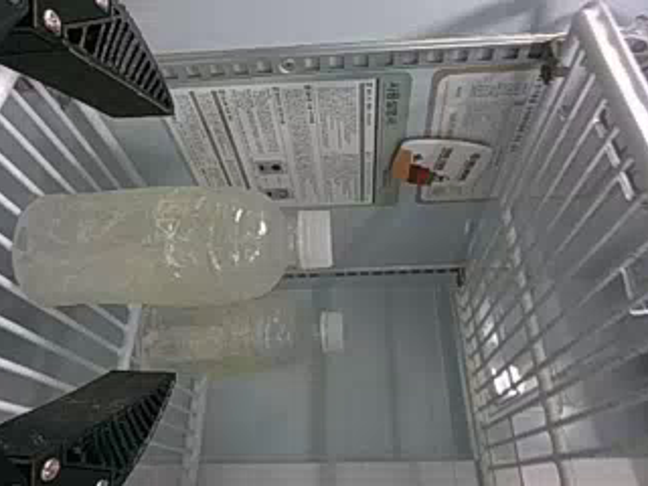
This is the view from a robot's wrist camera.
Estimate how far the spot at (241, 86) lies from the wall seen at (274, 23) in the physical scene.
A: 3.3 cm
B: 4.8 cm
B
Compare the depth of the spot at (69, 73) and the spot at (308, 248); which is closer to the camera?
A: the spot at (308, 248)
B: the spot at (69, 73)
B
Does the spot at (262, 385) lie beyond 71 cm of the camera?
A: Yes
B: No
B
